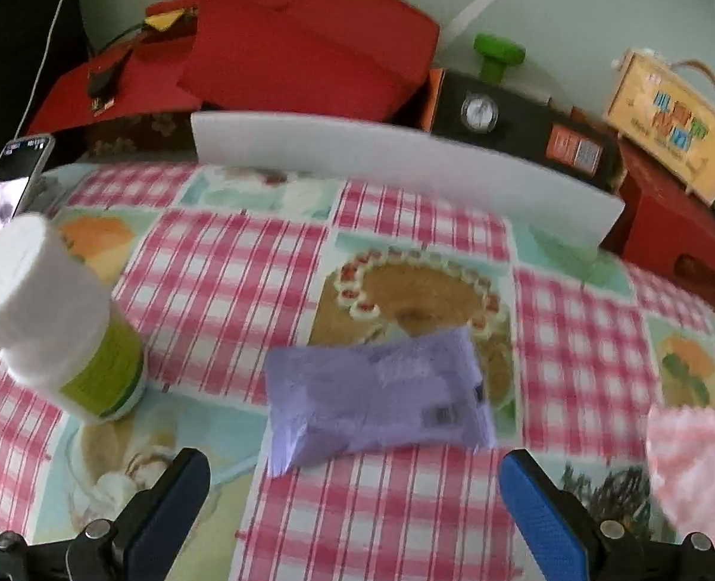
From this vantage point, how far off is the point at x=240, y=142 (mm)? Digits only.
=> 303
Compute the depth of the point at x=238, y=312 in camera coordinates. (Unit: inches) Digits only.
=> 7.6
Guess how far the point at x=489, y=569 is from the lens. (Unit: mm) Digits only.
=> 119
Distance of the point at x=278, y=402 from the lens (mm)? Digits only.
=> 156
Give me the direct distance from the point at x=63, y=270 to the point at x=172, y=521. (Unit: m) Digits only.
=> 0.092
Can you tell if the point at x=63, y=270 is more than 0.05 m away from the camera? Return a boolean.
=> True
